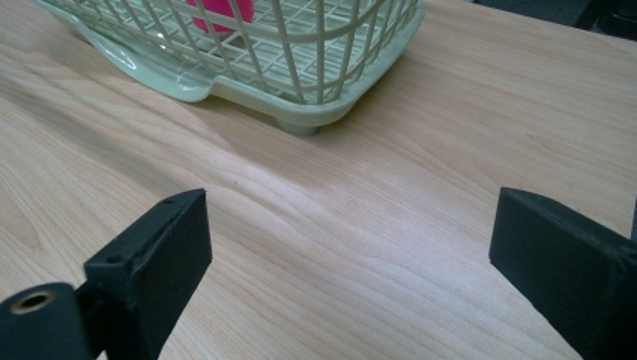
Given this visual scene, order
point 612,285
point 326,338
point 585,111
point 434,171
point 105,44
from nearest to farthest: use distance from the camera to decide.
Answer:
1. point 612,285
2. point 326,338
3. point 434,171
4. point 585,111
5. point 105,44

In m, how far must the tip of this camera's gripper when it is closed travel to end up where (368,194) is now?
0.136

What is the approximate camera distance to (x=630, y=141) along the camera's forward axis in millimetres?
264

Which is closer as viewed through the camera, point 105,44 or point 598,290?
point 598,290

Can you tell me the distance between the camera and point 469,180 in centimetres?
24.9

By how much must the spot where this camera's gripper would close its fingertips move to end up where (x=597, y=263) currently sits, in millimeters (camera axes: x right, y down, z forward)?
(47, 8, -47)

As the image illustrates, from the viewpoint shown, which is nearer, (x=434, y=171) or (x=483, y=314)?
(x=483, y=314)

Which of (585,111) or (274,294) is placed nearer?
(274,294)

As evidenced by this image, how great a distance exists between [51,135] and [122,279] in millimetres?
317

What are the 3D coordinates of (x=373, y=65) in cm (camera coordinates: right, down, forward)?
(4.3, -8.9, 25.1)

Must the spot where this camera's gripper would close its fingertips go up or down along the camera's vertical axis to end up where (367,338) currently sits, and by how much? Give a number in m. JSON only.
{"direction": "down", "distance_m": 0.083}

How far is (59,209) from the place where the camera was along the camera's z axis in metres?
0.248

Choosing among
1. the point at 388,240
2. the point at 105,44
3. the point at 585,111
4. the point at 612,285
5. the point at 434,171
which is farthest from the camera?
the point at 105,44

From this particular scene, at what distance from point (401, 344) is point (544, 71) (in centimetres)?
29.9

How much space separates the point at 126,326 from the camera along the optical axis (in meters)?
0.061

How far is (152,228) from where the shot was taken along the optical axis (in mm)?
72

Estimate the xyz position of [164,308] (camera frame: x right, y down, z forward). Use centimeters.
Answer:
(-3.3, 2.8, 7.0)

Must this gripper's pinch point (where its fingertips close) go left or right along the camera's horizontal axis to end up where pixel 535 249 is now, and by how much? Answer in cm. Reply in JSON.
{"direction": "right", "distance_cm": 4.5}

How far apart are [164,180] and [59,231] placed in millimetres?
80

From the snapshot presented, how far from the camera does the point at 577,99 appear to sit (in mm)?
295

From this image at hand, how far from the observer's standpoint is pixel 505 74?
0.319 m

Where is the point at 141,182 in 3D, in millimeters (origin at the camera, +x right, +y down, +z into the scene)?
(-140, 1, 259)

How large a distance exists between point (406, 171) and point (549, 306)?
0.601 ft

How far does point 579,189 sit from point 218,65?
28.7cm

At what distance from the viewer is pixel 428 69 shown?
32.7cm

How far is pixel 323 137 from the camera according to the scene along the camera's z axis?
28.0cm

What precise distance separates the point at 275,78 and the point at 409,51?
0.614 ft
